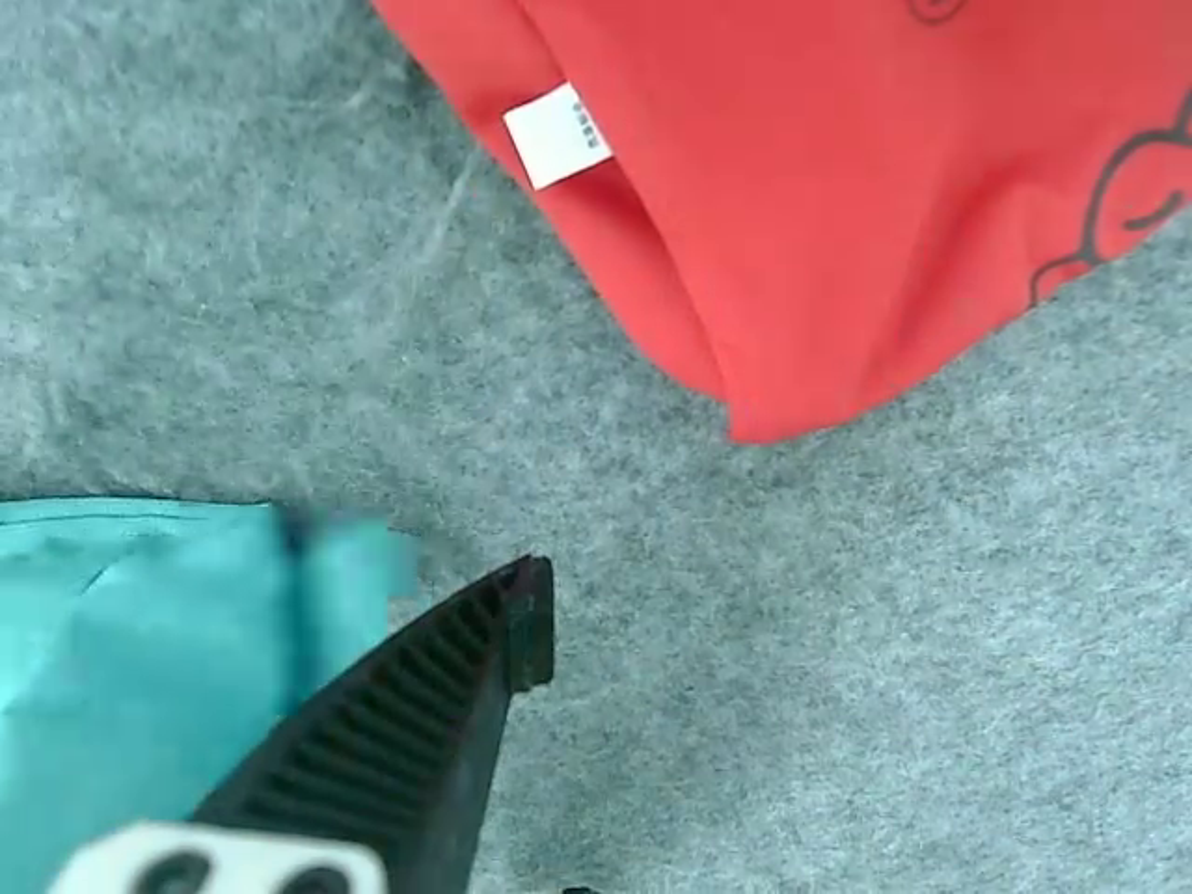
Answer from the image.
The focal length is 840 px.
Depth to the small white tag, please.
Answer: 14.9 centimeters
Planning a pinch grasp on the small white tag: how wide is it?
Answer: 1.4 centimeters
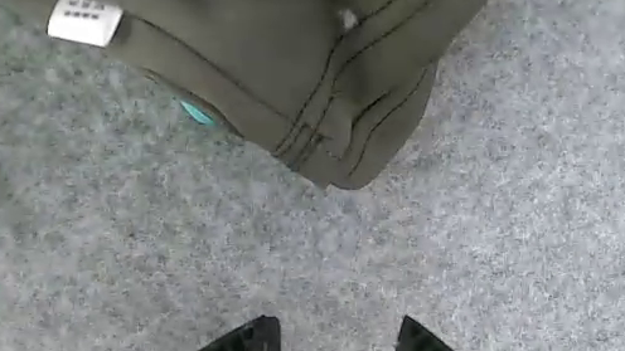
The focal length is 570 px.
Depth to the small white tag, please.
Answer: 13.8 centimeters
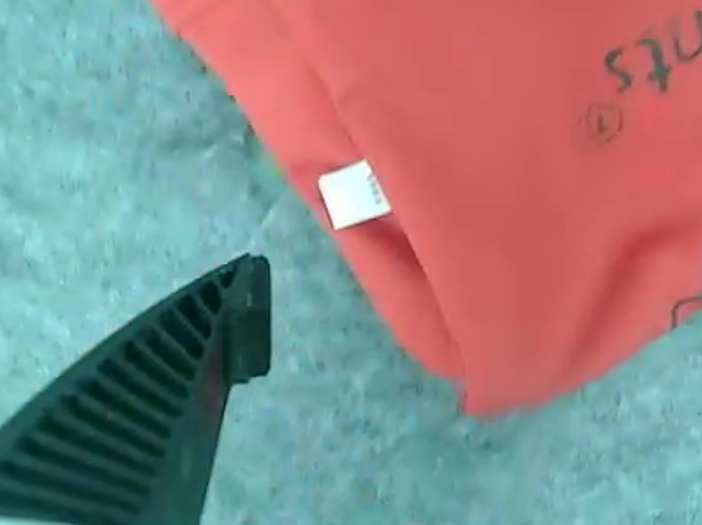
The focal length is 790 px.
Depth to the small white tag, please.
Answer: 20.9 centimeters
